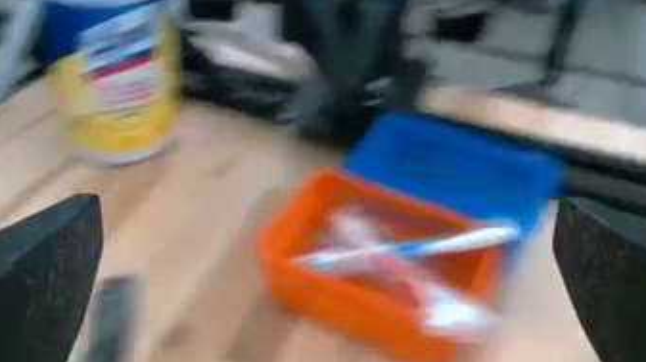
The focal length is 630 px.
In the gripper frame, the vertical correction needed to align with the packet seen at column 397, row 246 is 187 mm down.
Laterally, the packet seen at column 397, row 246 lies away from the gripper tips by 78 mm to the right.
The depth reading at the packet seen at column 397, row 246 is 443 mm.
